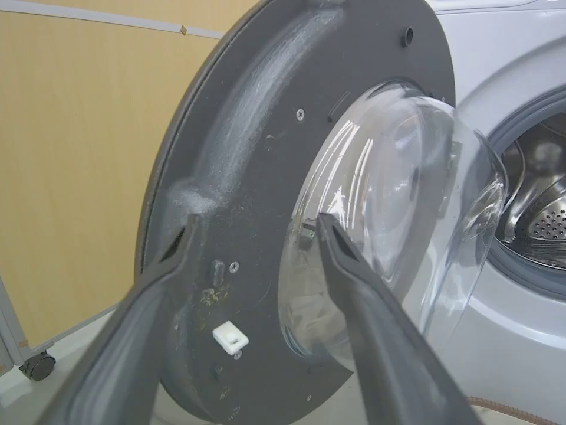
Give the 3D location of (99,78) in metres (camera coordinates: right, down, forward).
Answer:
(-0.406, -0.297, 0.603)

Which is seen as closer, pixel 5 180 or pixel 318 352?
pixel 318 352

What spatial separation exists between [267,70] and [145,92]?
663 mm

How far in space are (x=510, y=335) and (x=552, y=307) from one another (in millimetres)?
81

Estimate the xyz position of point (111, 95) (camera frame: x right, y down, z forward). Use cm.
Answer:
(-39.6, -27.1, 63.3)

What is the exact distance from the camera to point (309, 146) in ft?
0.651

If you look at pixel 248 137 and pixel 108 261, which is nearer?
pixel 248 137

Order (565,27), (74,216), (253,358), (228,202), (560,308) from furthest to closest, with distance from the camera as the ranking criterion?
1. (74,216)
2. (560,308)
3. (565,27)
4. (253,358)
5. (228,202)

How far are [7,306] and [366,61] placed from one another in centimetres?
80.2

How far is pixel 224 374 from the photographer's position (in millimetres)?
192

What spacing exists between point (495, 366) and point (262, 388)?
1.806 feet

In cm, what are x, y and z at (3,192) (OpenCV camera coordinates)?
(-54.2, -3.8, 51.2)

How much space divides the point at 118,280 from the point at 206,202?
766 mm

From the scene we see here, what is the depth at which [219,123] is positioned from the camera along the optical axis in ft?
0.536

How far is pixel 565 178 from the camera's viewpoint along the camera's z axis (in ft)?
2.336

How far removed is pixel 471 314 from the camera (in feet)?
1.787

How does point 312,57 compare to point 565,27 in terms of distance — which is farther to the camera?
point 565,27

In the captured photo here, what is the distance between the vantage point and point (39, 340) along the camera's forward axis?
639 mm

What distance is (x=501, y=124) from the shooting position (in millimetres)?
444

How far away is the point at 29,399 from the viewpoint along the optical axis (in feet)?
1.991

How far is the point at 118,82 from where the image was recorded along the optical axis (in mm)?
636

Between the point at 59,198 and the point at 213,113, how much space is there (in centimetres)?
63.3

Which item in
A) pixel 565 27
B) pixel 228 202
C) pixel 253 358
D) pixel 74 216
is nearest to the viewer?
pixel 228 202
